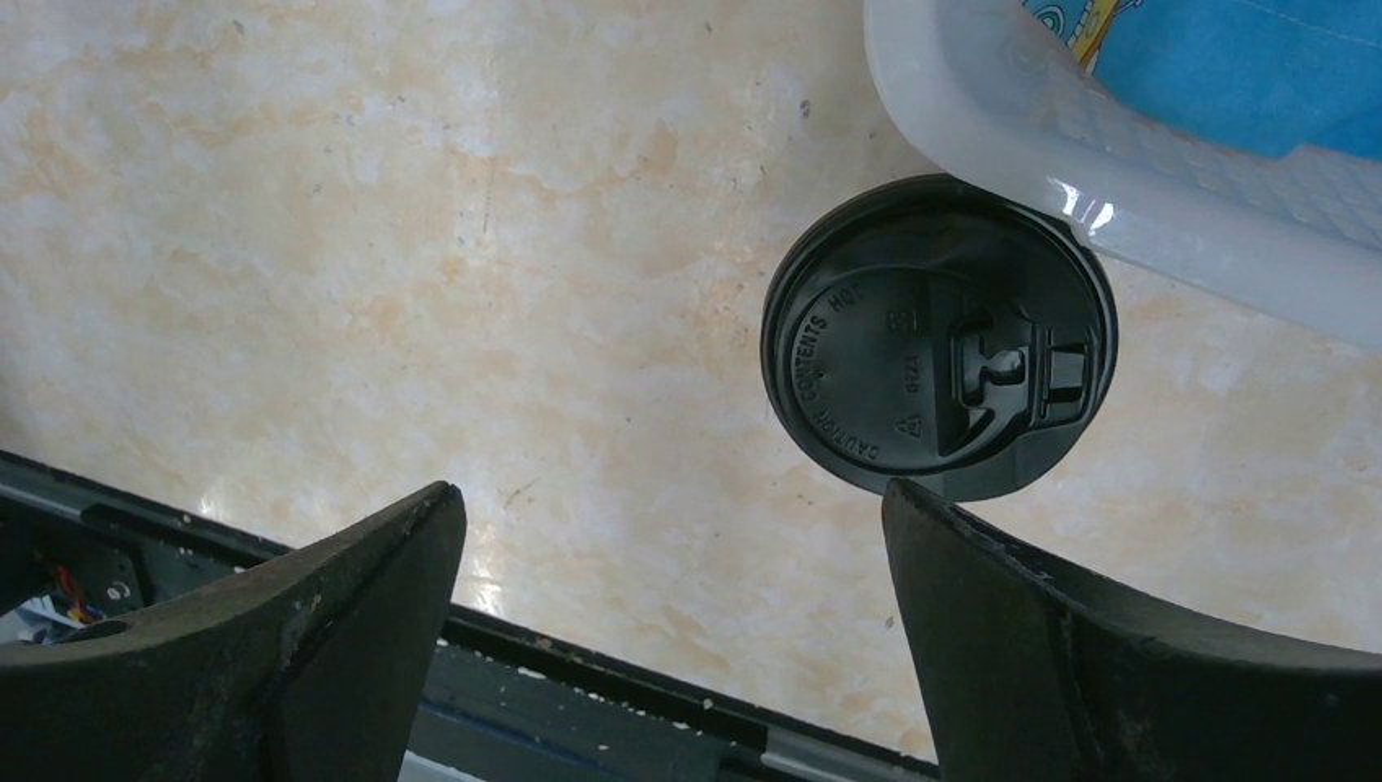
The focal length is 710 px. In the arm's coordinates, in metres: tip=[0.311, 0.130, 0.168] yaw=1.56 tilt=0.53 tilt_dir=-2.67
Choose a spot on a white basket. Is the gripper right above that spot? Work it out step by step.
White basket: pixel (1254, 227)
Going straight down, the gripper lands at: (776, 303)
Error right in the image ≈ 0.111 m
Error up in the image ≈ 0.054 m
Image right, in the arm's axes = (cos(yaw), sin(yaw)) = (cos(1.56), sin(1.56)) = (0.011, 1.000)
Image up, in the arm's axes = (-sin(yaw), cos(yaw)) = (-1.000, 0.011)
Move = error right · image right + error up · image up = 0.111 · (0.011, 1.000) + 0.054 · (-1.000, 0.011) = (-0.053, 0.112) m
Target = tip + move = (0.311, 0.130) + (-0.053, 0.112) = (0.258, 0.242) m
Distance to move = √((-0.053)² + 0.112²) = 0.124 m
Lined up (within 0.02 m)? 0.124 ≥ 0.02, so no
